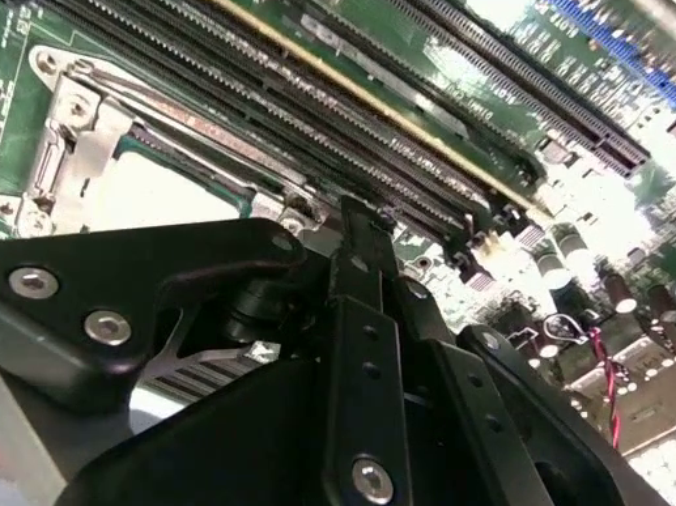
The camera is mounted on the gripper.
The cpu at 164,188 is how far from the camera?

0.15m

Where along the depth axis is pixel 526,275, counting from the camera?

0.17m

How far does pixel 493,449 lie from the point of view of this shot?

0.08m

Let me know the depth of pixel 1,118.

0.15m

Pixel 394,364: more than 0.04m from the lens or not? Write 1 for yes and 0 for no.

1

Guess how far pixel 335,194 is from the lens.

0.16m

